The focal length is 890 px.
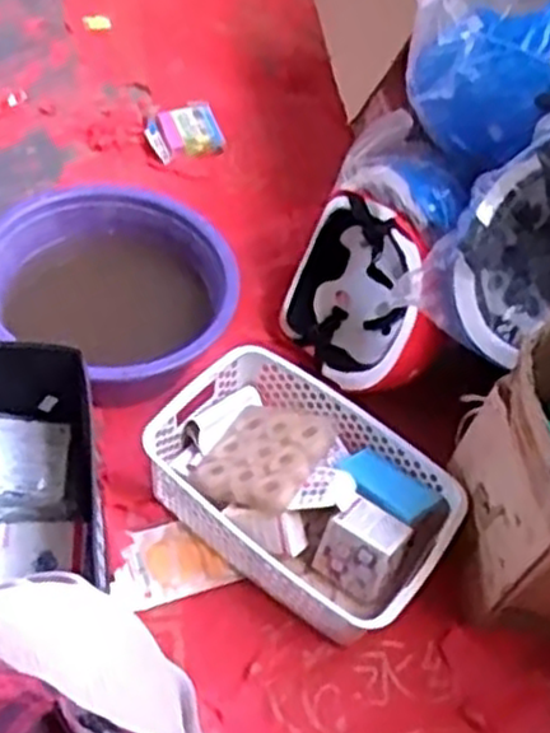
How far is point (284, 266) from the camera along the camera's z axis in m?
1.20

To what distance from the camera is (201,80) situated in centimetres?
140.2

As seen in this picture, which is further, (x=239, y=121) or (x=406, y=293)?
(x=239, y=121)

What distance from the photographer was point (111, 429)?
1.00 metres

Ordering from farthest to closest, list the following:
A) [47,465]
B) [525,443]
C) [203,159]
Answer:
1. [203,159]
2. [47,465]
3. [525,443]

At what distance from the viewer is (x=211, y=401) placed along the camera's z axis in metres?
0.96

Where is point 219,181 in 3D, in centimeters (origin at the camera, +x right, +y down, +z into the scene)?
(-8.0, -26.6, 127.3)

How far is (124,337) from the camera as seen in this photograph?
3.678 feet

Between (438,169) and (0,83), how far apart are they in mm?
781

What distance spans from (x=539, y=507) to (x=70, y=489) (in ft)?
1.47

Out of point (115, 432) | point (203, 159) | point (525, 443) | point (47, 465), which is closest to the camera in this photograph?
point (525, 443)

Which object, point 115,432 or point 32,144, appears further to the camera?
point 32,144

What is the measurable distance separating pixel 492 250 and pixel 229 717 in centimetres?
51.9

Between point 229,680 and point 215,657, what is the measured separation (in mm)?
24

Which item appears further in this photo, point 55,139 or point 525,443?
point 55,139

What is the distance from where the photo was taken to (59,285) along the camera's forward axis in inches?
43.11

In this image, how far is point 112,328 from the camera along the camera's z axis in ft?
3.66

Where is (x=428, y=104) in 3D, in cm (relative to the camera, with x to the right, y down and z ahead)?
(15.8, -27.1, 93.1)

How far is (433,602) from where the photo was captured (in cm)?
87.8

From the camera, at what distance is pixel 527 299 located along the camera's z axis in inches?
35.61

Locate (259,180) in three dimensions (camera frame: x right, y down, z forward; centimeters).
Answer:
(-2.3, -26.7, 127.1)

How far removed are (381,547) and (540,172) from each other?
377 millimetres

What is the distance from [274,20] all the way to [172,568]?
3.239 feet
